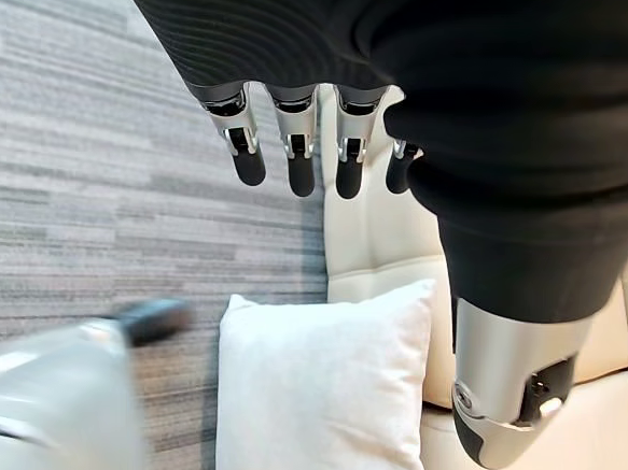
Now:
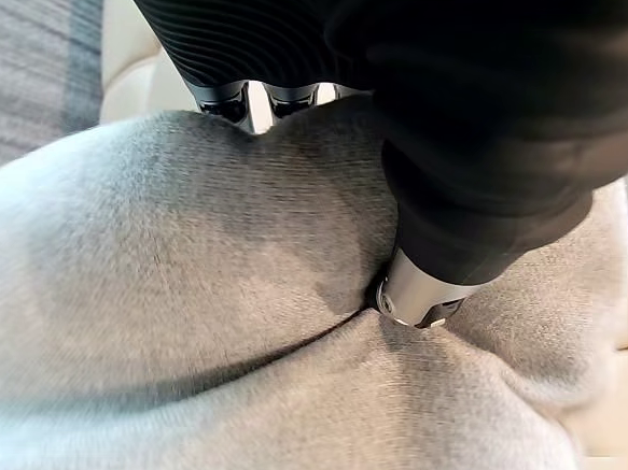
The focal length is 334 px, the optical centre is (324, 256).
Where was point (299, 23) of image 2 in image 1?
on the gripper
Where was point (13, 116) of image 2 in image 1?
[276, 213]
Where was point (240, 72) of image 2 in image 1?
on the gripper
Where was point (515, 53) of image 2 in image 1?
on the gripper
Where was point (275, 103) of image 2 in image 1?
on the gripper
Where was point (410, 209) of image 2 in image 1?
on the gripper
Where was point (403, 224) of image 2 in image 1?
moved
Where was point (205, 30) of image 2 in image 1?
on the gripper
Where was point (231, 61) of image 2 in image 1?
on the gripper
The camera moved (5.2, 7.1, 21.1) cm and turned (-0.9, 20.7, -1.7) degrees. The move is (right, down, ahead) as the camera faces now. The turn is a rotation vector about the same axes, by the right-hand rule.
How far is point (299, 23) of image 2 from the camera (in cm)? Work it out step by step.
Match in image 1: it moves with the camera, so can't triangulate
Depth by eye ≈ 6.5 cm
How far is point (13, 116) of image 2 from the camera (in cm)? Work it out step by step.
Match in image 1: (276, 213)
Lens distortion: small
With the camera's turn undone = (276, 213) rotated by (0.9, -20.7, 1.7) degrees = (141, 198)
Disparity in x = 141 − 13 = 128 px
Pixels from centre = 141 − 324 = -183 px
Depth = (focal length × move right − pixels from centre × move ahead) / disparity = (334 × 5.2 − (-183) × 21.1) / 128 = (1736.8 − (-3861.3)) / 128 = 5598.1 / 128 = 43.7 cm
